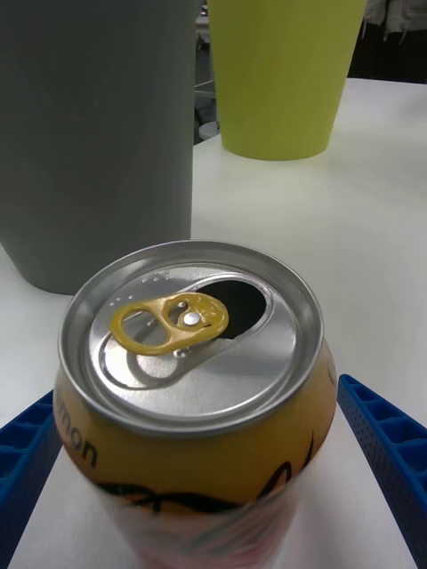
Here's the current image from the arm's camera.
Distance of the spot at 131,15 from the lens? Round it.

17 centimeters

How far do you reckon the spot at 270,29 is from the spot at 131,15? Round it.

26 centimeters

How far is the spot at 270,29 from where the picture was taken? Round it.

36 centimeters

